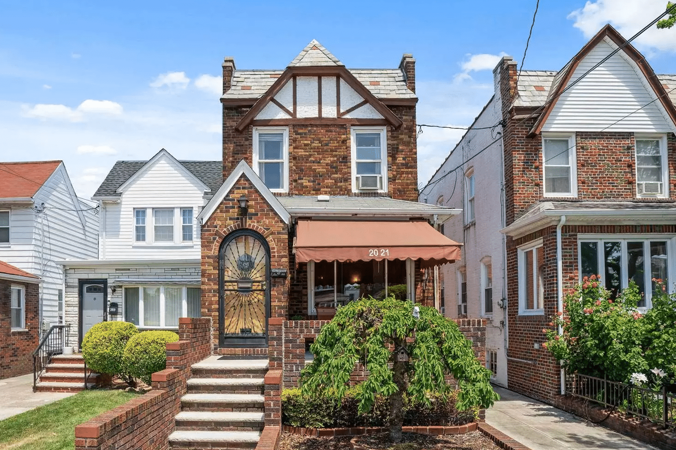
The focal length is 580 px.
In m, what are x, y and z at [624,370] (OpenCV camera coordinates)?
(5.72, 2.92, 11.79)

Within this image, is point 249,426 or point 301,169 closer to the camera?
point 249,426

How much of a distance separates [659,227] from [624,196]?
2.15 m

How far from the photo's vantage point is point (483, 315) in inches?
760

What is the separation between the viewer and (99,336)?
15.2 m

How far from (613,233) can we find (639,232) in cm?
67

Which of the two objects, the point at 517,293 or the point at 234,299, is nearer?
the point at 234,299

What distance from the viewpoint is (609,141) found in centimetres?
1674

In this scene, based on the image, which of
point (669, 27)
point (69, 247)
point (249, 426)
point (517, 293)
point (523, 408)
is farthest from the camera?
point (69, 247)

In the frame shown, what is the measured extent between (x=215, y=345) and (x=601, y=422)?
318 inches

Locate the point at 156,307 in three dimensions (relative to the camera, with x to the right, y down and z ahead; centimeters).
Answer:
(-659, 300, 2042)

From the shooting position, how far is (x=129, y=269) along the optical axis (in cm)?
2063

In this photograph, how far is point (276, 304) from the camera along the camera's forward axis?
12083 mm

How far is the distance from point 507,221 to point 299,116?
6634mm

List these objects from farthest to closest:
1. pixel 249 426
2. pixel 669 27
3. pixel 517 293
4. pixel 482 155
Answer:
pixel 482 155
pixel 517 293
pixel 669 27
pixel 249 426

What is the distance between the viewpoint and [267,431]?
26.3ft

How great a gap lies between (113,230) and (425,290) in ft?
45.2

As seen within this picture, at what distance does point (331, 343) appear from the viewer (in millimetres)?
7469

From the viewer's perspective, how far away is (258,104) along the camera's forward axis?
16412mm

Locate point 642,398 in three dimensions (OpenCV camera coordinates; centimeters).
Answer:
(565, 324, 1097)

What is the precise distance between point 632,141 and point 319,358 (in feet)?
43.3

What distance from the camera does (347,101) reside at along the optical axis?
55.5 feet

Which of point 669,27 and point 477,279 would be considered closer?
point 669,27
